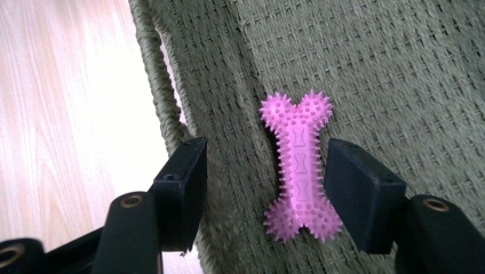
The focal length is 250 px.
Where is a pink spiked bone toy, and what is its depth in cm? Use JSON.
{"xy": [302, 208], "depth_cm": 18.4}
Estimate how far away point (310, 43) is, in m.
0.230
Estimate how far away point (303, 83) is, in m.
0.225
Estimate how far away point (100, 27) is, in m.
0.269
